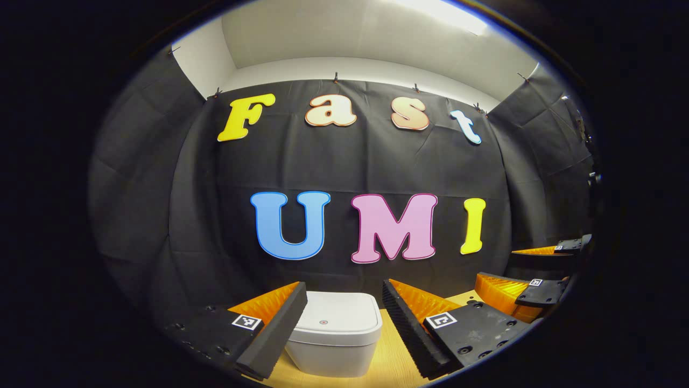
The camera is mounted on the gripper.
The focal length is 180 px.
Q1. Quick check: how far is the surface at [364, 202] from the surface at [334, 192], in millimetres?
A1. 124 mm.

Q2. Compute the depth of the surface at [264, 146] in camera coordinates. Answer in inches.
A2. 26.9 in.

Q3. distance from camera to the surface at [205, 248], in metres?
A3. 0.599 m.

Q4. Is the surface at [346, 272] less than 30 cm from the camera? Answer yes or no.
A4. No.

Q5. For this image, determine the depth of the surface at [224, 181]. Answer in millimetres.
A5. 675 mm.

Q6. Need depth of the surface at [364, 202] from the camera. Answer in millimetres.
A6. 662 mm.

